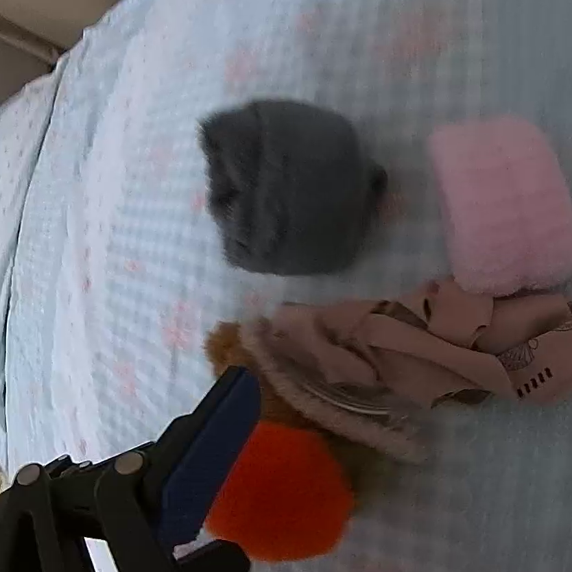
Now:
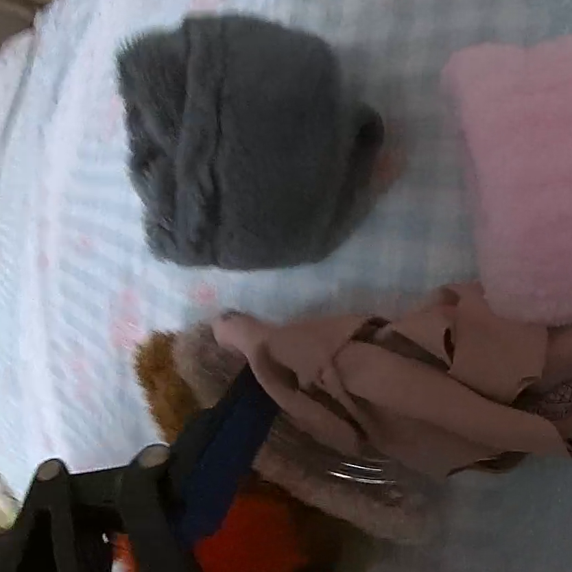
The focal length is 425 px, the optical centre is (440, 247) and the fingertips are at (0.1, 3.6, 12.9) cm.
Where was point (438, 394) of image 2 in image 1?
[425, 343]
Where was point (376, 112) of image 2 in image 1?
[382, 168]
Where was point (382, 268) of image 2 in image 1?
[389, 272]
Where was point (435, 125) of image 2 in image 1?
[423, 177]
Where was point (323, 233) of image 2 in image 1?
[351, 249]
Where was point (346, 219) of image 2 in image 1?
[365, 240]
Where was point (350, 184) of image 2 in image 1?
[367, 216]
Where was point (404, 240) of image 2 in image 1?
[403, 254]
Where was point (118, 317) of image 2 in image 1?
[172, 324]
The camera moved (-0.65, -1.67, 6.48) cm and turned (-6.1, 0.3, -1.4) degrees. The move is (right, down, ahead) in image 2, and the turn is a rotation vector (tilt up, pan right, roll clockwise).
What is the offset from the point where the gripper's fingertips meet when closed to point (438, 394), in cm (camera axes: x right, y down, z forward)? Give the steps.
In image 1: (425, 343)
Lens distortion: small
Without the rotation = (425, 343) rotated by (6.1, -0.3, 1.4) degrees = (421, 296)
Parallax in y = 296 - 394 = -98 px
Pixels from centre = 296 - 247 = 49 px
Depth = (focal length * move down - pixels from centre * move ahead) / parallax = (425 * (-1.67) - 49 * 6.48) / (-98) = (-709.75 - 317.52) / (-98) = -1027.27 / (-98) = 10.5 cm
Right of the camera ≈ -0.1 cm
Down from the camera ≈ 3.8 cm
Offset = (right, down, depth) - fingertips = (-0.1, 3.8, 10.5) - (0.1, 3.6, 12.9) = (-0.2, 0.2, -2.4) cm
Would closing now pinch that exact spot? yes
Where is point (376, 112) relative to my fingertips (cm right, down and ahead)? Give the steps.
In image 1: (382, 168)
Lens distortion: small
Without the rotation = (382, 168) rotated by (6.1, -0.3, 1.4) degrees = (381, 119)
Parallax in y = 119 - 112 = 7 px, too small to triangulate
Estimated depth ≈ 13.5 cm
Right of the camera ≈ -2.1 cm
Down from the camera ≈ -4.5 cm
Offset = (right, down, depth) - fingertips = (-2.1, -4.5, 13.5) - (0.1, 3.6, 12.9) = (-2.2, -8.1, 0.6) cm
Would closing now pinch that exact spot? no
